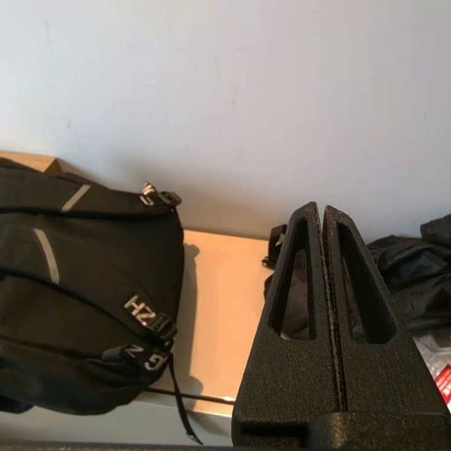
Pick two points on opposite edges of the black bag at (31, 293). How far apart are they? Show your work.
True size: about 30.9 cm
Edges: (28, 408), (36, 172)
Size in the image = sqrt((36 - 28)^2 + (408 - 172)^2) = 236 px
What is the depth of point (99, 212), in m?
0.56
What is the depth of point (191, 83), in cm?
60.3
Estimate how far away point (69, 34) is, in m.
0.57
